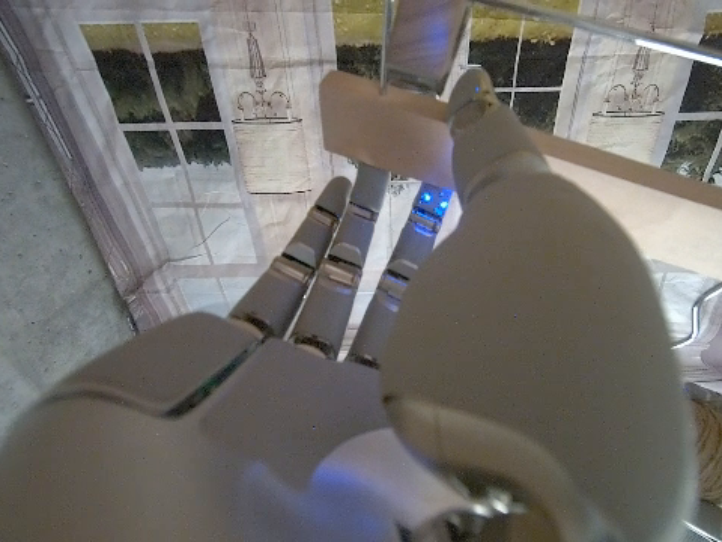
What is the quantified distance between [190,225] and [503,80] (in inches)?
23.20

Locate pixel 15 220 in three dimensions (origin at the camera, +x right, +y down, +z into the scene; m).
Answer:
(-0.557, -0.074, 0.608)

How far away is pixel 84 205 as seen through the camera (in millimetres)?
664

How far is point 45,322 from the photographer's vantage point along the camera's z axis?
2.133 feet

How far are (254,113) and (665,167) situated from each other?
687 mm

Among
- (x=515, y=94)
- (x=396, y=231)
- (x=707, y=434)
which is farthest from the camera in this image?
(x=396, y=231)

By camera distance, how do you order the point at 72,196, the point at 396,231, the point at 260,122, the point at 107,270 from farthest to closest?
the point at 107,270
the point at 72,196
the point at 396,231
the point at 260,122

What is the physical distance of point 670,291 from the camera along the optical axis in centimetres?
62.2

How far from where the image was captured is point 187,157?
60.5 centimetres

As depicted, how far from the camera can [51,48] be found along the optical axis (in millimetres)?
541

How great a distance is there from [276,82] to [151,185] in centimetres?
29.2

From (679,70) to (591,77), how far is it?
5.14 inches

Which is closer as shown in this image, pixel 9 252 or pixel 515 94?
pixel 515 94

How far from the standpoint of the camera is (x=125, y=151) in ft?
1.998

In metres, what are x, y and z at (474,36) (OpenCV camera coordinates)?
(0.165, -0.310, 0.477)

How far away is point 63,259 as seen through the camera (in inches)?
27.11

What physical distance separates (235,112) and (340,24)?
20.4 cm

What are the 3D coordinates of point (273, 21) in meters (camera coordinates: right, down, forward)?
(-0.121, -0.323, 0.496)

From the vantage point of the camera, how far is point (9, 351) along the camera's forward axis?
0.592 m

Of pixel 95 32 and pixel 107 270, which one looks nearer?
pixel 95 32

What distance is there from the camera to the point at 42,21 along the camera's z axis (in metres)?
0.525

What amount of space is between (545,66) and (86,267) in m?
0.906

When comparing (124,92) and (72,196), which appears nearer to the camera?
(124,92)
